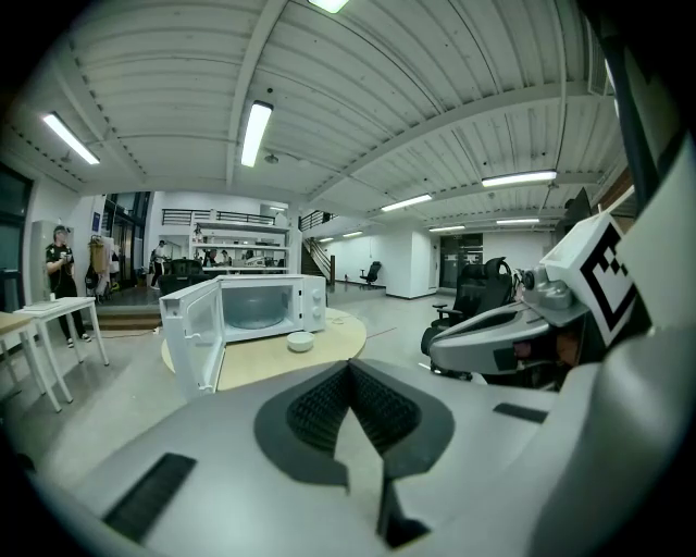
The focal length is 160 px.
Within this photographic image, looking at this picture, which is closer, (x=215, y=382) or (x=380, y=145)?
(x=215, y=382)

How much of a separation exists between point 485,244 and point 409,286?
3158mm

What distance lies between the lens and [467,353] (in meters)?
0.113

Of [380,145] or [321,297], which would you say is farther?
[380,145]

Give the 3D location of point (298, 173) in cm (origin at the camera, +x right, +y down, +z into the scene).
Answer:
(-96.2, -212.8, 292.2)

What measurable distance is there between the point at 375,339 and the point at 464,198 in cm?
406.2

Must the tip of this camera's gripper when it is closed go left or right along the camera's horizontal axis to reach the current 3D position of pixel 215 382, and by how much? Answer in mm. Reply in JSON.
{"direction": "left", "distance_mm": 342}

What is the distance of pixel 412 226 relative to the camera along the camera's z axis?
5.185 m

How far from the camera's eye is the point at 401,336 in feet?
8.277

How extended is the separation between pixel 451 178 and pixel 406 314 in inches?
123.36

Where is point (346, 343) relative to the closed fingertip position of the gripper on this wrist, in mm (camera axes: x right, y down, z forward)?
(-8, 214, 545)

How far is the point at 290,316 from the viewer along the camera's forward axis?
730mm

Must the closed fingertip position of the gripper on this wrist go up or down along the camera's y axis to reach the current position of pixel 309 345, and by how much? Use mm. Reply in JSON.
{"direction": "down", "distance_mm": 188}

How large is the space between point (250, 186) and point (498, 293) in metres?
4.518

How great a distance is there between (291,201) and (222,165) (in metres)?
1.794

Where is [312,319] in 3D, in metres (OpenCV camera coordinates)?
(-0.151, 0.182, 0.718)

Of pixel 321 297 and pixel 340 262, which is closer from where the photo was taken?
pixel 321 297

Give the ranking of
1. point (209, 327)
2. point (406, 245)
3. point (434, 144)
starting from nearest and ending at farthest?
point (209, 327) → point (434, 144) → point (406, 245)

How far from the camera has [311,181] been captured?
10.756 ft

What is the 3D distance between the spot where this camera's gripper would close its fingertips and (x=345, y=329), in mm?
734

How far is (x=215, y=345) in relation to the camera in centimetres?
42.2

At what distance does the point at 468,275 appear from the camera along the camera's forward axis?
1.806 metres

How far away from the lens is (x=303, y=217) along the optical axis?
649.0 centimetres

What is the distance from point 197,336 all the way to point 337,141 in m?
2.828

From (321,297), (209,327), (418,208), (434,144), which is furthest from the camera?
(418,208)

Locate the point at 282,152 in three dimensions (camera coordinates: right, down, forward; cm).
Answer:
(-99.2, -195.7, 209.1)

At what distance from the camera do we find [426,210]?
4.612 meters
